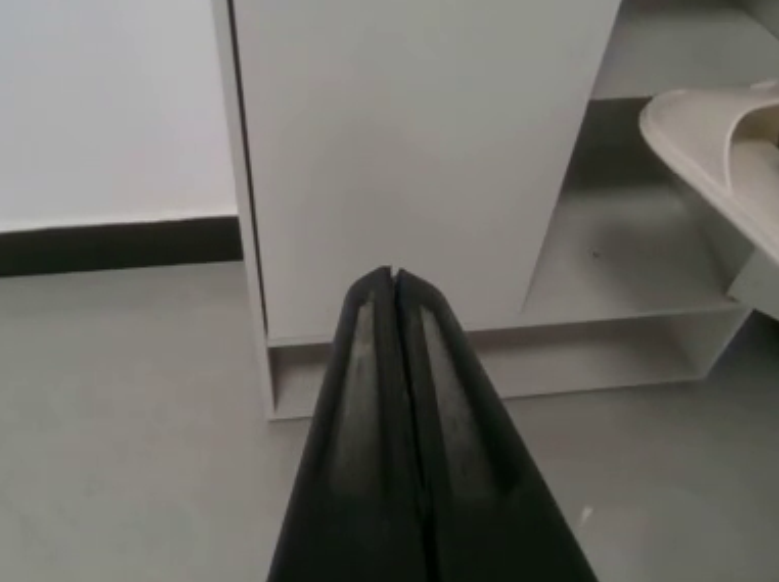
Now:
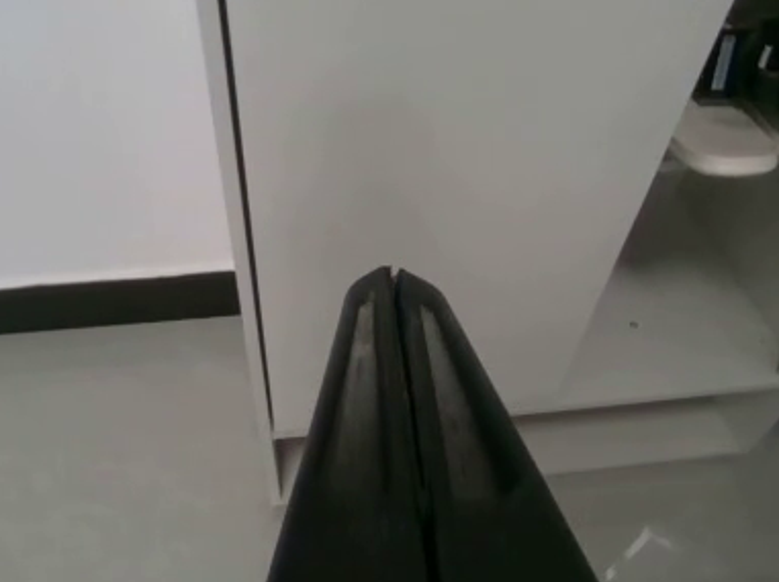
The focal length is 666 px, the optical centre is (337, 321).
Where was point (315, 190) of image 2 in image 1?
[304, 97]
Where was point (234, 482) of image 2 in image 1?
[234, 402]
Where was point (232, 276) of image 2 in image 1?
[235, 227]
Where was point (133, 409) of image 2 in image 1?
[142, 340]
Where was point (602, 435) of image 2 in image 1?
[568, 361]
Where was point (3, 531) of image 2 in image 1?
[25, 444]
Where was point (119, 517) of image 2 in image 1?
[130, 431]
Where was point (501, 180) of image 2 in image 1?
[460, 91]
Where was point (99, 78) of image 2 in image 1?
[113, 30]
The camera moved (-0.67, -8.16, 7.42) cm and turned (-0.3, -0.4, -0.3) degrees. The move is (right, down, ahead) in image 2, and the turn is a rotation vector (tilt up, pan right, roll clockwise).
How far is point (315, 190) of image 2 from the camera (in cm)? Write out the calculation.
Same point in image 1: (304, 97)
Lens distortion: small
Without the rotation = (304, 97) rotated by (0.3, 0.4, 0.3) degrees = (310, 93)
Disparity in y = 93 − 190 = -97 px
Pixels from centre = 93 − 321 = -228 px
Depth = (focal length × move down − pixels from centre × move ahead) / disparity = (666 × (-8.16) − (-228) × 7.42) / (-97) = (-5434.56 − (-1691.76)) / (-97) = -3742.8 / (-97) = 38.6 cm
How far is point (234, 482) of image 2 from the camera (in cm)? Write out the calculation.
Same point in image 1: (234, 402)
Lens distortion: small
Without the rotation = (234, 402) rotated by (0.3, 0.4, 0.3) degrees = (238, 398)
Disparity in y = 398 − 482 = -84 px
Pixels from centre = 398 − 321 = 77 px
Depth = (focal length × move down − pixels from centre × move ahead) / disparity = (666 × (-8.16) − 77 × 7.42) / (-84) = (-5434.56 − 571.34) / (-84) = -6005.9 / (-84) = 71.5 cm
